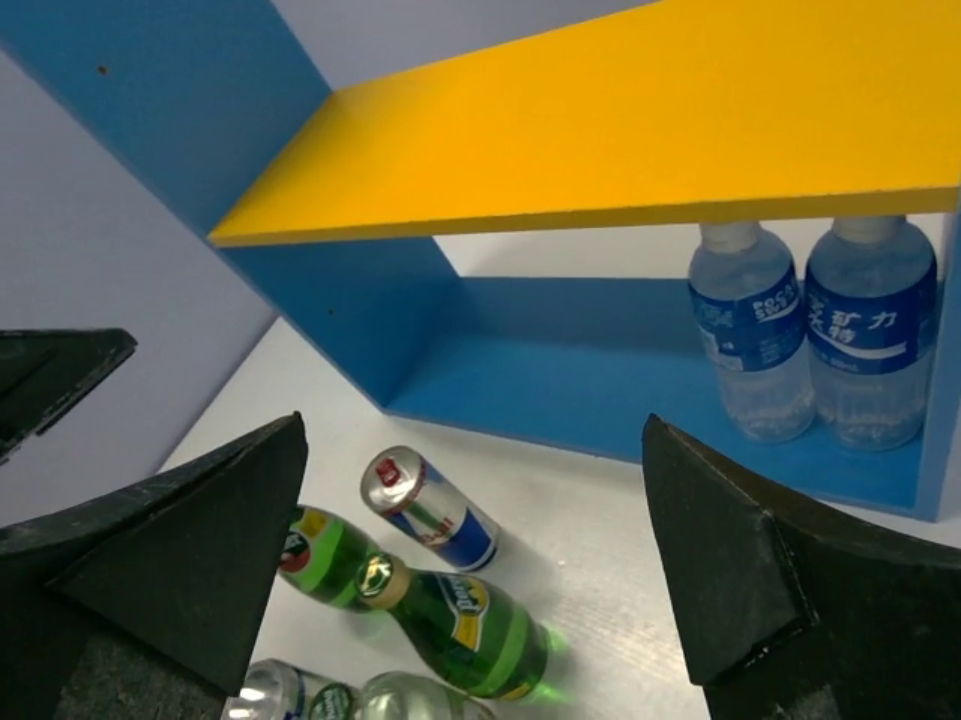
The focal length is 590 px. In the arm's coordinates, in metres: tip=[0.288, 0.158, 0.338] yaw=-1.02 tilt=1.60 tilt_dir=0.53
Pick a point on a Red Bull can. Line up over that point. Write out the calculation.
Red Bull can: at (401, 488)
Spot straight below the gripper: (722, 701)
Error right in the image ≈ -0.166 m
Error up in the image ≈ 0.125 m
Image right, in the arm's axes = (cos(yaw), sin(yaw)) = (cos(-1.02), sin(-1.02)) = (0.523, -0.852)
Image up, in the arm's axes = (-sin(yaw), cos(yaw)) = (0.852, 0.523)
Move = error right * image right + error up * image up = -0.166 * (0.523, -0.852) + 0.125 * (0.852, 0.523) = (0.020, 0.207) m
New position = tip + move = (0.288, 0.158) + (0.020, 0.207) = (0.308, 0.365) m
Length of the move = sqrt(0.020^2 + 0.207^2) = 0.208 m
Already lined up (within 0.02 m)? 0.208 >= 0.02, so no
